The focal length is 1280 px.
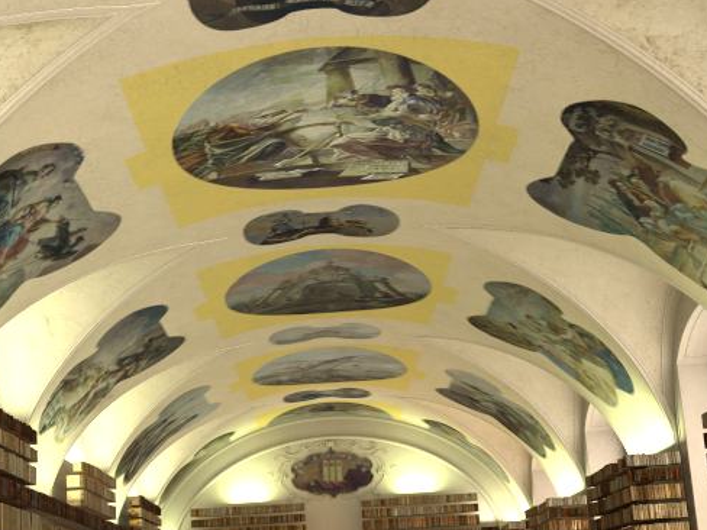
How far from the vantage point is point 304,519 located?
3736cm

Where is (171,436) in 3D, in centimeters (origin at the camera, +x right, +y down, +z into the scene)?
(-465, 439, 3244)

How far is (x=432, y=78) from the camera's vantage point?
14741 millimetres

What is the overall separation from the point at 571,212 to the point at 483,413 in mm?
15809

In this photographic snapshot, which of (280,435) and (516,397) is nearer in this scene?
(516,397)

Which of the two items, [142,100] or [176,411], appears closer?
[142,100]

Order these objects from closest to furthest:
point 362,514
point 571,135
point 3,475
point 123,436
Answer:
point 571,135 → point 3,475 → point 123,436 → point 362,514

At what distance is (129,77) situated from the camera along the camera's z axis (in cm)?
1359

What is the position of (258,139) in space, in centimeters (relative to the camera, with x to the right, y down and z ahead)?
(-120, -158, 1629)

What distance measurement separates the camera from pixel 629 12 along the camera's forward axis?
12694 mm

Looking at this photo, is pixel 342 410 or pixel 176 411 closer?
pixel 176 411

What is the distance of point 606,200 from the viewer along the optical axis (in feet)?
55.3

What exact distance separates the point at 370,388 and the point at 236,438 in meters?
6.08

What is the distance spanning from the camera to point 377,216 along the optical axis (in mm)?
19780

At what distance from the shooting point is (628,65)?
1340 cm

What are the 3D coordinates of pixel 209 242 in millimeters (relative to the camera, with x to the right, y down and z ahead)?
(-2232, -347, 19810)

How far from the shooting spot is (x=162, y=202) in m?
17.4

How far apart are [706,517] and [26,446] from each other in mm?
10887

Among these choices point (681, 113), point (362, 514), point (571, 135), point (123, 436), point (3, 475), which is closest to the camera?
point (681, 113)

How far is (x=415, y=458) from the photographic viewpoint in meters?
38.7

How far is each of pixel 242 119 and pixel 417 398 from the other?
65.8 feet

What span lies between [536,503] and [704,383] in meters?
15.8

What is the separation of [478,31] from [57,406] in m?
12.0
